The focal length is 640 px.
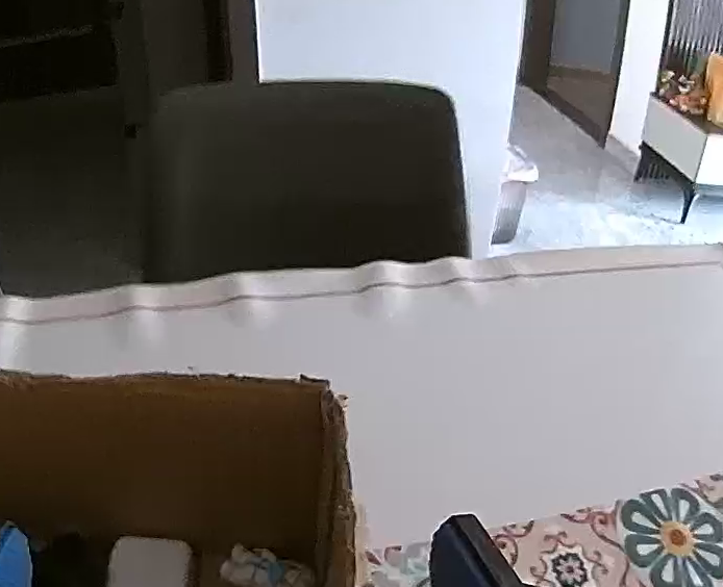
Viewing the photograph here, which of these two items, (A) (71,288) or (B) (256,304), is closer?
(B) (256,304)

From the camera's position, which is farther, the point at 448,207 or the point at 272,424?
the point at 448,207

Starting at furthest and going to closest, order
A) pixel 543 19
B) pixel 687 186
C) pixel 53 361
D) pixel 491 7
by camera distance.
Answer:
pixel 543 19, pixel 687 186, pixel 491 7, pixel 53 361

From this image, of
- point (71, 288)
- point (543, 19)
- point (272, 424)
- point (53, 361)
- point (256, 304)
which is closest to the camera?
point (272, 424)

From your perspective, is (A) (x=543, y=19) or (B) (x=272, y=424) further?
(A) (x=543, y=19)

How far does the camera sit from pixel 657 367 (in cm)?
53.5

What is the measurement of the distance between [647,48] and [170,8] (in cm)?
203.8

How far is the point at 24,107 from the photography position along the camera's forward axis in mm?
2920

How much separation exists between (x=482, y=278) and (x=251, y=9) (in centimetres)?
88.4

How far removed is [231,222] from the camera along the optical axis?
2.400 feet

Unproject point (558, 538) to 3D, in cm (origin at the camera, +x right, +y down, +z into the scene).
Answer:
(13.6, 15.6, 39.0)

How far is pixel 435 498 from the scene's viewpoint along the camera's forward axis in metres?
0.411

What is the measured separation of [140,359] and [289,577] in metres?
0.249

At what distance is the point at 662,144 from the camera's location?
2410mm

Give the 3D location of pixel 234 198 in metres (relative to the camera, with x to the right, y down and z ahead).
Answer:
(-0.143, -0.111, 0.725)

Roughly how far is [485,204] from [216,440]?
1475 millimetres

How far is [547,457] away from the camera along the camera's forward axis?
1.463 ft

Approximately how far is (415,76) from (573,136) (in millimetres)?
1870

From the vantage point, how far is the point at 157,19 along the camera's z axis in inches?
54.20

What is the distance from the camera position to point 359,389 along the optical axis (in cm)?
48.7

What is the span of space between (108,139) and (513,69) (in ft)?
5.977

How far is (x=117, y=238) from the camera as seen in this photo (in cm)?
194.2

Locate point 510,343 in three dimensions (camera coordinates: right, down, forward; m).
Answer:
(0.130, 0.041, 0.545)
